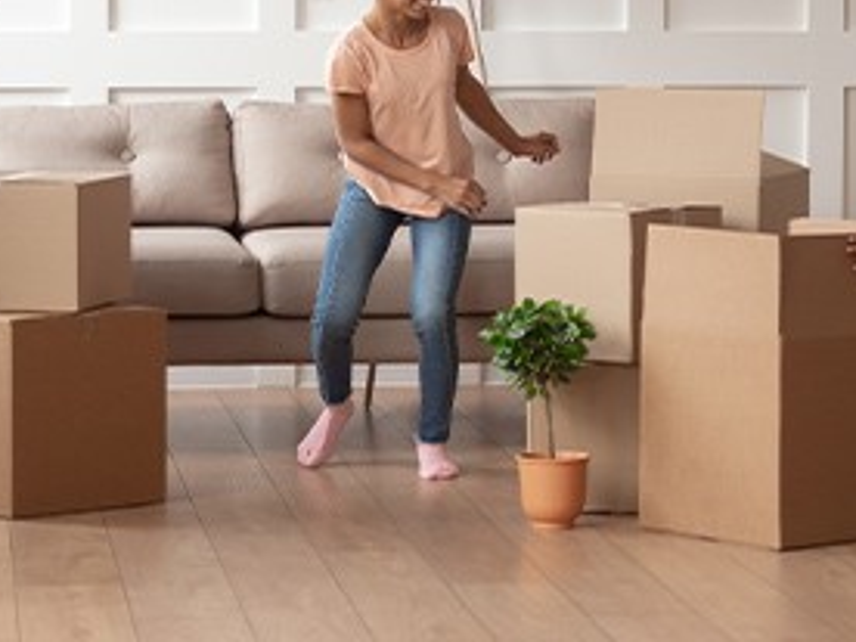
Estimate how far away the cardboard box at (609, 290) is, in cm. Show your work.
Opposite edges: (514, 223), (721, 223)
Physical size: about 36.9 cm
Size in pixels = 721 - 514 = 207 px
Focal length: about 2870 px
Distance = focal length * physical size / size in pixels = 2870 * 36.9 / 207 = 511.6 cm
